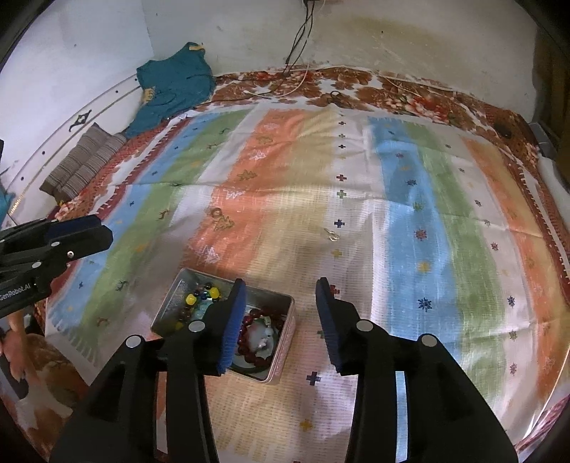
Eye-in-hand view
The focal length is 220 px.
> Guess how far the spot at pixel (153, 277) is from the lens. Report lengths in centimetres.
29.4 cm.
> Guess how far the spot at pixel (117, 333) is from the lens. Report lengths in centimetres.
23.2 cm.
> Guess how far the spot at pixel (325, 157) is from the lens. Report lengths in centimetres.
43.8 cm.
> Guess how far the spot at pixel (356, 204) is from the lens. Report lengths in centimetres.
34.4 cm.
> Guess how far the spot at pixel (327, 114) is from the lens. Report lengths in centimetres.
55.7 cm.
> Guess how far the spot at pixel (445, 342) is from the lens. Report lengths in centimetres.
20.0 cm.
